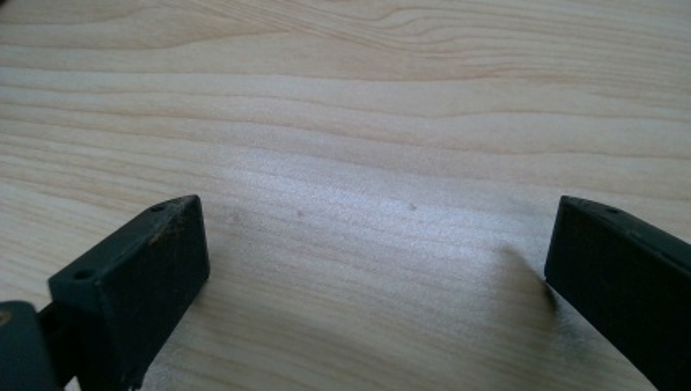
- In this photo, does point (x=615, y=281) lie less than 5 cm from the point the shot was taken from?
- no
